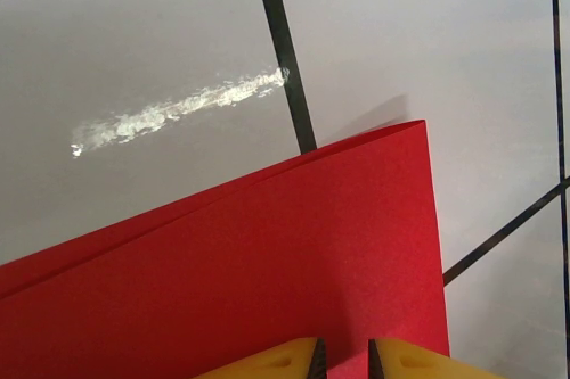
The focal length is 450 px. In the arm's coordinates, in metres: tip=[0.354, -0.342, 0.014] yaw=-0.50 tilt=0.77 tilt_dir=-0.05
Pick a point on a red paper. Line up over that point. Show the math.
Red paper: pixel (315, 245)
Going straight down, the gripper lands at: (337, 352)
Gap right in the picture ≈ -0.007 m
Gap up in the picture ≈ 0.025 m
Picture right, in the arm's axes = (cos(yaw), sin(yaw)) = (cos(-0.50), sin(-0.50)) = (0.878, -0.479)
Picture up, in the arm's axes = (-sin(yaw), cos(yaw)) = (0.479, 0.878)
Move = gap right × picture right + gap up × picture up = -0.007 × (0.878, -0.479) + 0.025 × (0.479, 0.878) = (0.006, 0.025) m
Goal = tip + move = (0.354, -0.342) + (0.006, 0.025) = (0.360, -0.317) m
Length of the move = √(0.006² + 0.025²) = 0.026 m
Lined up already (within 0.02 m)? 0.026 ≥ 0.02, so no
